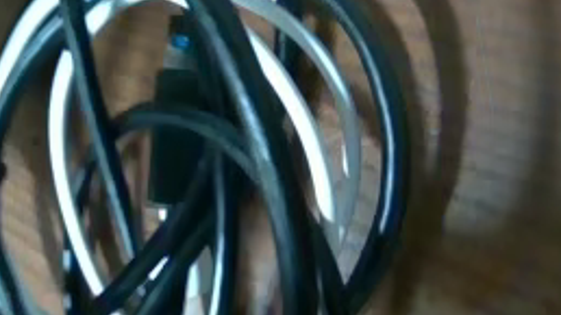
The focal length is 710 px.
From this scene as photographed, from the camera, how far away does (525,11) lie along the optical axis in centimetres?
11.7

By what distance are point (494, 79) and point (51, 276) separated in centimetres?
11.4

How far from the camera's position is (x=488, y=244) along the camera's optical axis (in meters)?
0.117

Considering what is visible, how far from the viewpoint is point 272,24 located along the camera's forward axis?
0.426ft

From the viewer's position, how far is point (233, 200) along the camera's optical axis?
128mm

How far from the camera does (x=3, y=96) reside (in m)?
0.150

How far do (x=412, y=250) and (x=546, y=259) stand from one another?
0.070ft

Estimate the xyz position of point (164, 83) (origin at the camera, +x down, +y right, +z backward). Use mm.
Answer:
(-14, -23, -136)

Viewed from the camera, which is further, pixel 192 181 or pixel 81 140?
pixel 81 140

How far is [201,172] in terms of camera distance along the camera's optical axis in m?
0.130

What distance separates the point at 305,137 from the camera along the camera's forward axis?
0.399ft

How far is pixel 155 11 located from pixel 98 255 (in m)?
0.057

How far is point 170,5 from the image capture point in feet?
0.505

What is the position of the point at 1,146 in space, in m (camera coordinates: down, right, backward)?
(-0.003, -0.062, -0.151)

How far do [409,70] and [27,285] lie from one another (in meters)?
0.112

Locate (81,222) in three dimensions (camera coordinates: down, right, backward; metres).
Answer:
(0.015, -0.046, -0.160)

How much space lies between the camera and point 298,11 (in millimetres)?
129

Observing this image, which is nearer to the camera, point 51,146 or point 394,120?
point 394,120

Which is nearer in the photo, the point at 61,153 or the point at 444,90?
the point at 444,90
